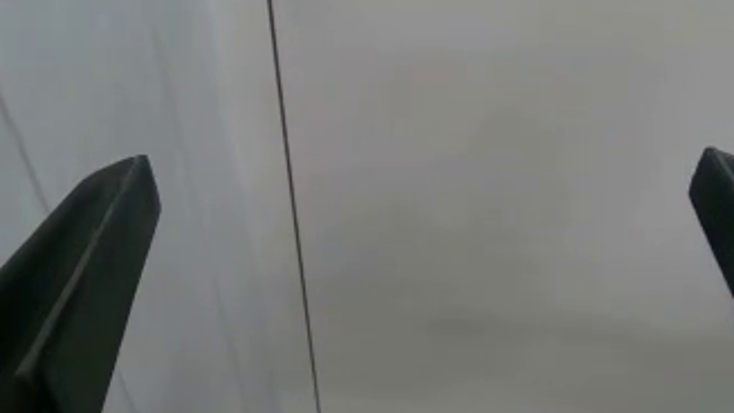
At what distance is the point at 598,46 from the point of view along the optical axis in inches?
14.80

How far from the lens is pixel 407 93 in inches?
15.88

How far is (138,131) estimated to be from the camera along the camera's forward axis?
310 millimetres

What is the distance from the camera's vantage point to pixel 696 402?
1.990 ft

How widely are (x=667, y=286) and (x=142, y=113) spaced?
1.216 feet

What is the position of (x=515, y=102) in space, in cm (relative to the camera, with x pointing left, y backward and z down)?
(-8.2, -40.3, -5.8)

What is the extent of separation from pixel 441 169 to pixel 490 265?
0.093m

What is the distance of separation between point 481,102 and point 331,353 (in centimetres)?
26.5

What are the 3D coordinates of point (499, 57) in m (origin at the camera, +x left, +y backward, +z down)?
(-0.070, -0.384, -0.079)

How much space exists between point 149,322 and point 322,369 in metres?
0.288

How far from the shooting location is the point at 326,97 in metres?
0.407

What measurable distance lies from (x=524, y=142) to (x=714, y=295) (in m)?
0.203

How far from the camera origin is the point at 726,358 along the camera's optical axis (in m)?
0.559

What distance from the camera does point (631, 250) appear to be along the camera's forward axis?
1.572ft

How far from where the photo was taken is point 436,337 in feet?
1.820

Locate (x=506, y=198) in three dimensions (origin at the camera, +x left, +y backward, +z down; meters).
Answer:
(-0.086, -0.452, -0.005)

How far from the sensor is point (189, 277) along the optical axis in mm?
390

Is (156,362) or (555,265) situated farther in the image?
(555,265)

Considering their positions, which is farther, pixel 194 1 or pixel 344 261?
pixel 344 261

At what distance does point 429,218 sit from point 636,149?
0.431ft
